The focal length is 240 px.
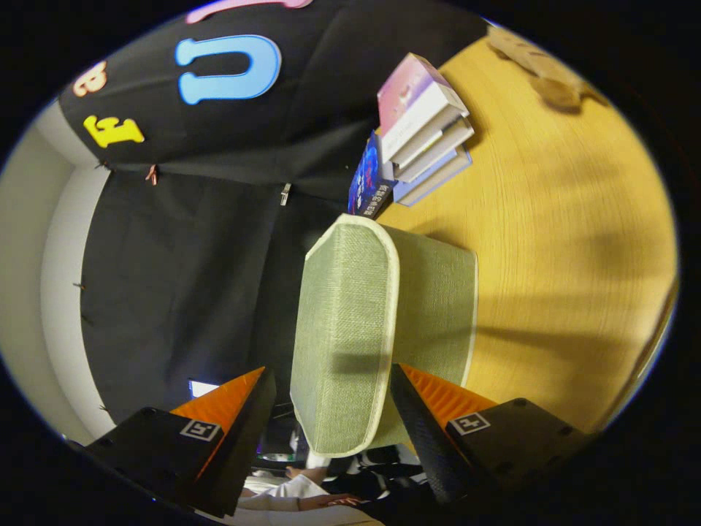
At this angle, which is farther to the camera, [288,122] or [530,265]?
[288,122]

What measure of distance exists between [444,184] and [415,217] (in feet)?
0.30

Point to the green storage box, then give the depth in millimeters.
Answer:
[371,329], 185 millimeters

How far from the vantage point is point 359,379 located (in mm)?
174

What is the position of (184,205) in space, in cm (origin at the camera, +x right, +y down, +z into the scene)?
(-72.7, -30.3, 84.8)

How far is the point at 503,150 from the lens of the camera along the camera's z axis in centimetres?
22.8

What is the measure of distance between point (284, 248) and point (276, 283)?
0.546 feet

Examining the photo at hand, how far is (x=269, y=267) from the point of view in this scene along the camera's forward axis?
0.92 m

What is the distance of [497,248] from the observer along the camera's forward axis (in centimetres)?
24.8

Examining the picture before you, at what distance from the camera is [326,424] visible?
0.16 meters

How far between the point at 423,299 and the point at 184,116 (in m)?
0.90

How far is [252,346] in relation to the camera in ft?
2.83

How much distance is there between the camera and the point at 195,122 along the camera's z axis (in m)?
0.54

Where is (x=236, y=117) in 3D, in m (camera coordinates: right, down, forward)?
(-0.347, -0.542, 0.562)

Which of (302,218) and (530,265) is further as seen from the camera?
(302,218)

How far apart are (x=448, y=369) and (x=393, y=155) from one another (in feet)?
1.11

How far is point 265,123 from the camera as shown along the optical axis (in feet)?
2.04

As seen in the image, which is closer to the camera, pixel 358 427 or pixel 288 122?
pixel 358 427
